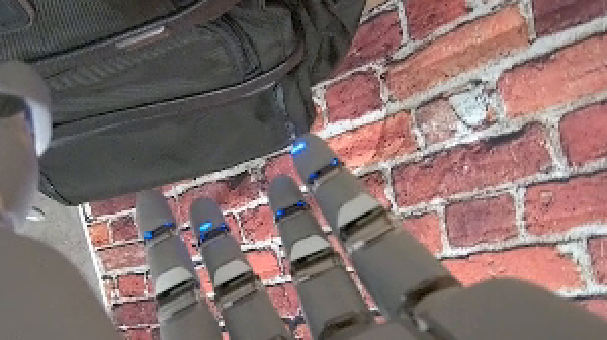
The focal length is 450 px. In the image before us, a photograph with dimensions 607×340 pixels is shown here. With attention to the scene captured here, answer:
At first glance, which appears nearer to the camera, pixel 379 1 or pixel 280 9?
pixel 280 9

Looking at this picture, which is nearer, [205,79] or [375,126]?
[205,79]

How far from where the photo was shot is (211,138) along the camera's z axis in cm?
43.8

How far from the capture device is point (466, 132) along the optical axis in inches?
26.15

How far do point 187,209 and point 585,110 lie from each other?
627 mm

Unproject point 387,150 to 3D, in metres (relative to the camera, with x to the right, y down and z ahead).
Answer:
(0.116, -0.021, 0.717)

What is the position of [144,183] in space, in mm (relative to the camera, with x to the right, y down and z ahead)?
(-169, 12, 456)

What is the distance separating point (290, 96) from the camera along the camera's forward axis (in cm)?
41.2

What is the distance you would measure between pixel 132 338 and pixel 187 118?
888 mm

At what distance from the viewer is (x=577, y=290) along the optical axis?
2.002 ft

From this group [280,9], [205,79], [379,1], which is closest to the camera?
[280,9]

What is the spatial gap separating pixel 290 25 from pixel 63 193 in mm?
282

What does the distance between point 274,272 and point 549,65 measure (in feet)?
1.557

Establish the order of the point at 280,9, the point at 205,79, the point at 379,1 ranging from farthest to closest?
the point at 379,1, the point at 205,79, the point at 280,9

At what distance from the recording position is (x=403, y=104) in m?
0.707

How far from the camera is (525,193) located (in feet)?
2.084

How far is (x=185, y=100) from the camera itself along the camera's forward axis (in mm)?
353

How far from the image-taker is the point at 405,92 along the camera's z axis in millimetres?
706

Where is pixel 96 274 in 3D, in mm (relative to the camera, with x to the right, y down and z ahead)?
(-560, 255, 1112)

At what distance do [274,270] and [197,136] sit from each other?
434 mm

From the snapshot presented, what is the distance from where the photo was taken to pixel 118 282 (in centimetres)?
110.5

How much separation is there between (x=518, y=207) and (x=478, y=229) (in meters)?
0.052

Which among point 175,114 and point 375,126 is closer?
point 175,114
